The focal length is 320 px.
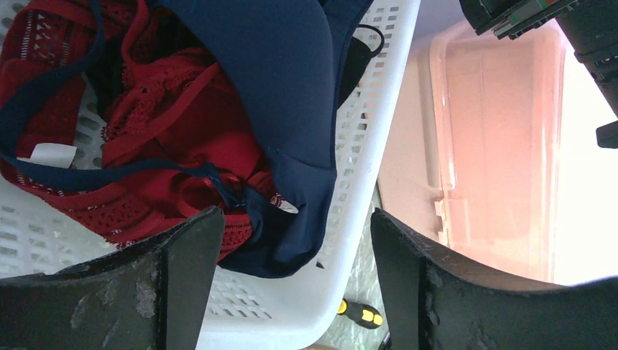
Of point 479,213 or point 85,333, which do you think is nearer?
point 85,333

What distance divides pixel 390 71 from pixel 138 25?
196 millimetres

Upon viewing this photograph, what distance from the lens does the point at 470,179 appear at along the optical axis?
363 millimetres

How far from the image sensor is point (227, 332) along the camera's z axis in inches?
5.98

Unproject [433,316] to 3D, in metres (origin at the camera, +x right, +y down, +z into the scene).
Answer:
(0.030, 0.033, 0.075)

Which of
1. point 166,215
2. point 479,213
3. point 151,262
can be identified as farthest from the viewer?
point 479,213

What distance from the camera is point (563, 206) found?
1.084 ft

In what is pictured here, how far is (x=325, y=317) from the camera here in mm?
209

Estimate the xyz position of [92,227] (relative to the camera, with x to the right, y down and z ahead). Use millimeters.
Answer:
(-102, 24, 147)

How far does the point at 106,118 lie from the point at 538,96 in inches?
13.87

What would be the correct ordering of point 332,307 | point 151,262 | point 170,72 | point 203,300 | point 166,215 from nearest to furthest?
point 151,262 → point 203,300 → point 170,72 → point 166,215 → point 332,307

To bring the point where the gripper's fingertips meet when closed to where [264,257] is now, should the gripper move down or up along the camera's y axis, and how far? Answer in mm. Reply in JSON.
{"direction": "down", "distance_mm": 40}

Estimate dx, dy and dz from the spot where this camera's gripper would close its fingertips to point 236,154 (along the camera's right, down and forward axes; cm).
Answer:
(-4.1, -3.2, 5.8)

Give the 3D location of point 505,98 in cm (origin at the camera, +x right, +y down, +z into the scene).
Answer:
(19.4, -7.7, 30.7)

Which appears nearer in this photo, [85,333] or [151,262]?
[85,333]

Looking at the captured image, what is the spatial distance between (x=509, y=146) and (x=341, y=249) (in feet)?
0.737

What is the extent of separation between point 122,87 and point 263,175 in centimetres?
10.0

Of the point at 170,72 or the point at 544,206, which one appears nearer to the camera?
the point at 170,72

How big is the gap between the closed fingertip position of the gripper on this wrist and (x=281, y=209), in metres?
0.094

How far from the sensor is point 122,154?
0.146m

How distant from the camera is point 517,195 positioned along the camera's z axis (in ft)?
1.123

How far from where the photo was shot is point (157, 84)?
143mm

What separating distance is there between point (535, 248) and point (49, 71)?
46.0 cm

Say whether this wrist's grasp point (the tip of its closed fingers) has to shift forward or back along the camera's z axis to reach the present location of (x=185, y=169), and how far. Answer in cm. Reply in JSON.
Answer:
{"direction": "forward", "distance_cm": 2.6}

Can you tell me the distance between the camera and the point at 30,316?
0.049 metres

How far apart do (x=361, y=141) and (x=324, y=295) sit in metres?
0.123

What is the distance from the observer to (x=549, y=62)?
0.280 m
